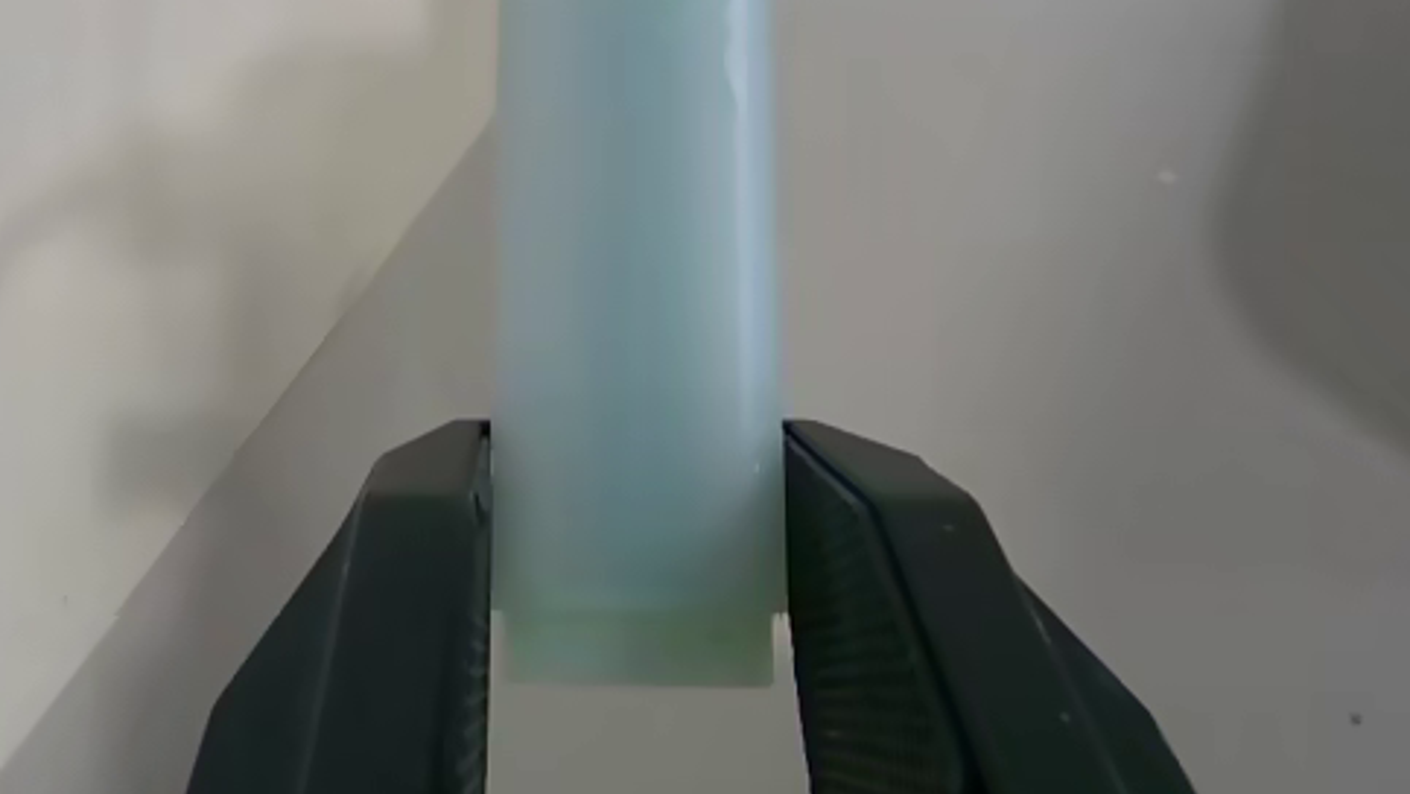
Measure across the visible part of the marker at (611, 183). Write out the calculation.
Physical size ≈ 2.3 cm
Opposite edges: (500, 183), (775, 183)
Size in the image = 775 - 500 = 275 px
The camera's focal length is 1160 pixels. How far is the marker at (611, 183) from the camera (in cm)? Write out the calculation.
Depth = focal length · physical size / size in the image = 1160 · 2.3 / 275 = 9.7 cm
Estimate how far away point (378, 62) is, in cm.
20.2
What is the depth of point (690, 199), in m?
0.09
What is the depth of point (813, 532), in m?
0.09
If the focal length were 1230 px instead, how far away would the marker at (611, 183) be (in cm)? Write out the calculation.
Depth = focal length · physical size / size in the image = 1230 · 2.3 / 275 = 10.3 cm
